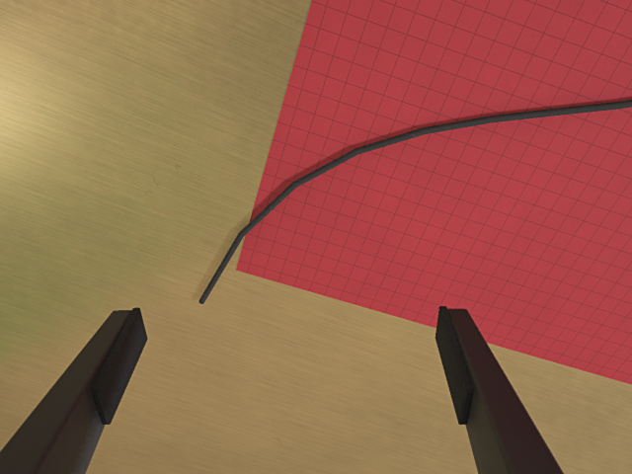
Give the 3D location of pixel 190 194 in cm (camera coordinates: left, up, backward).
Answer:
(6.2, 2.1, -24.8)

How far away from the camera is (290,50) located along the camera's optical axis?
8.37 inches

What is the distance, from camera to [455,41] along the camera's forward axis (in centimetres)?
20.7

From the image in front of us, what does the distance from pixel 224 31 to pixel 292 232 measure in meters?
0.098

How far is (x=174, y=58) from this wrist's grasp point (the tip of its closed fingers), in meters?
0.141

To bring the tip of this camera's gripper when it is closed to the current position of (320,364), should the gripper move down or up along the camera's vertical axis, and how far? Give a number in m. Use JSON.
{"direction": "down", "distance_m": 0.053}

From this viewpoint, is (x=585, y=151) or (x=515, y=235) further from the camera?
(x=515, y=235)

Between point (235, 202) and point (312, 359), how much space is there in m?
0.108

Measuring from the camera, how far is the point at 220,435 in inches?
13.16

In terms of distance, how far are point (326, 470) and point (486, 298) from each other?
0.170m

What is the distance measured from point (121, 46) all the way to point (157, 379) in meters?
0.195

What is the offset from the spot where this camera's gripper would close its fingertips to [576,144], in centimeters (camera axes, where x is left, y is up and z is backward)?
(-12.2, 6.3, -9.4)

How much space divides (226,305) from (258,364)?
46 mm

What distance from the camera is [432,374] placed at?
0.298 metres

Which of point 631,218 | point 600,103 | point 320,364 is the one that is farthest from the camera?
point 320,364

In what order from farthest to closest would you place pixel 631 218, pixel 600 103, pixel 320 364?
pixel 320 364 > pixel 631 218 > pixel 600 103

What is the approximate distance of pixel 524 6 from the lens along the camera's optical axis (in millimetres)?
199

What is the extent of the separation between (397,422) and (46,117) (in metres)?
0.259

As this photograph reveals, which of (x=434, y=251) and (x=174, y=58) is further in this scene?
(x=434, y=251)

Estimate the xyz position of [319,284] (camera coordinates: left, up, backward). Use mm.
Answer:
(-2, -26, -270)

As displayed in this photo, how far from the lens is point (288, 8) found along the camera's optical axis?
0.672ft

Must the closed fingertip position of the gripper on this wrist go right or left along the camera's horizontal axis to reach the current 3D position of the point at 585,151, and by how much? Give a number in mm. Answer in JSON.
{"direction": "right", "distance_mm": 127}

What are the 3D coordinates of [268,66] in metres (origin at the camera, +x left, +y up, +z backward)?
(0.020, 0.073, -0.216)

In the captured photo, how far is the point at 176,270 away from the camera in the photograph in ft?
0.888

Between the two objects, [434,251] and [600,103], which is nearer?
[600,103]

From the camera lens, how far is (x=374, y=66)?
214mm

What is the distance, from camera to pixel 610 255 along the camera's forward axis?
0.252 meters
